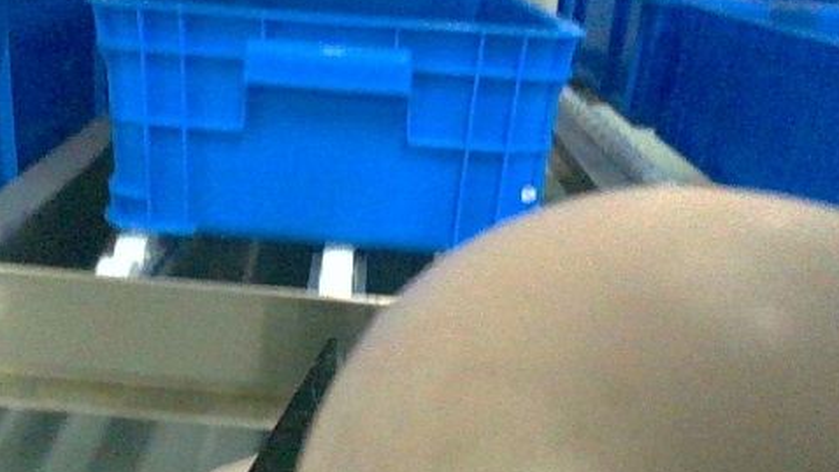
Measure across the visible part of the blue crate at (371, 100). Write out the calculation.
Actual span ≈ 29.7 cm
Edges: (109, 83), (555, 113)
Span in the image = √((555 - 109)² + (113 - 83)²) = 447 px
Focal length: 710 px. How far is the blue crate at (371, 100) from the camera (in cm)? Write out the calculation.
Distance = focal length · actual span / span in the image = 710 · 29.7 / 447 = 47.2 cm
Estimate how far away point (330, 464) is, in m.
0.08
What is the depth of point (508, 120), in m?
0.46
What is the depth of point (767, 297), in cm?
6.6
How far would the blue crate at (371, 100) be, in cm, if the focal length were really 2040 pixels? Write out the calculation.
Distance = focal length · actual span / span in the image = 2040 · 29.7 / 447 = 135.5 cm
